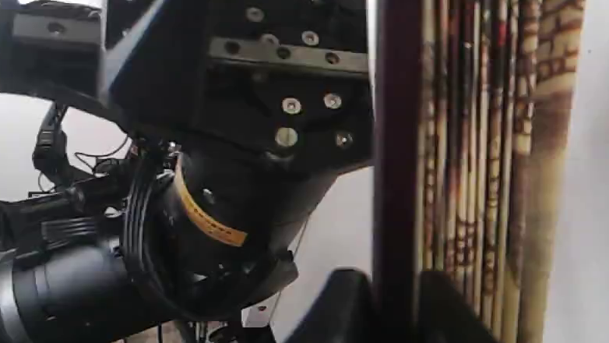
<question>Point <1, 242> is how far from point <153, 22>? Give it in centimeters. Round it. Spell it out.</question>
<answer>One hundred thirteen centimetres.</answer>
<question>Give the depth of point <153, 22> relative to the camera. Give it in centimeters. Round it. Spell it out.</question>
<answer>Nineteen centimetres.</answer>
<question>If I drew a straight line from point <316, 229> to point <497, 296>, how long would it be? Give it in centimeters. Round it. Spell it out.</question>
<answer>Fifty-seven centimetres.</answer>
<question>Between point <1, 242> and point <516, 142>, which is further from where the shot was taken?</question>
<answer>Point <1, 242>.</answer>
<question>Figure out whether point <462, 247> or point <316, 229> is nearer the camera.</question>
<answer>Point <462, 247>.</answer>
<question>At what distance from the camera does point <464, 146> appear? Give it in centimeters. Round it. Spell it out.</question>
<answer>Twelve centimetres.</answer>
